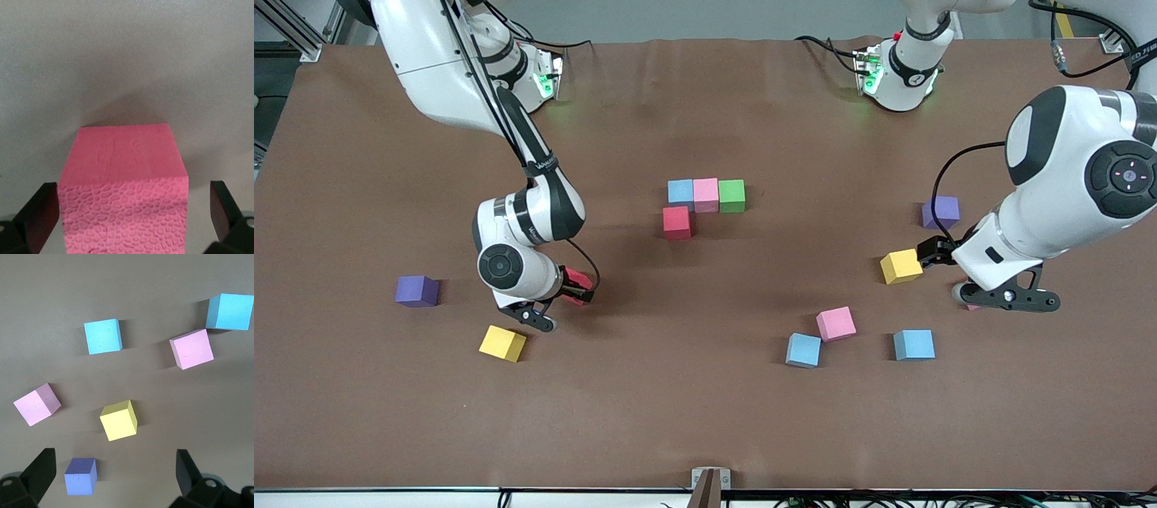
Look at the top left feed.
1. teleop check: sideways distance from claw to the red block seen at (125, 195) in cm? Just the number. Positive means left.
0.2
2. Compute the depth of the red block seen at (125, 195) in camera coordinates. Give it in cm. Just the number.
12.1
